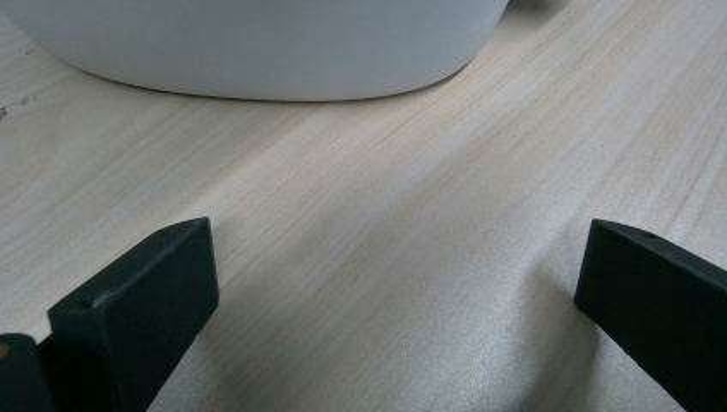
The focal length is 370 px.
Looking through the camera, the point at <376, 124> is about 5.2 inches away.
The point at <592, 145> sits 5.0 inches from the camera.
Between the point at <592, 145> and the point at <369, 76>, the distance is 3.1 inches.
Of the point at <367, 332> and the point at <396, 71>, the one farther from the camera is the point at <396, 71>.
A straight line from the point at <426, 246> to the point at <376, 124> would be 1.9 inches long.
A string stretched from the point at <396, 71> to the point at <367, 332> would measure 3.3 inches.
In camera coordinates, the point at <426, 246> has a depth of 4.4 inches.
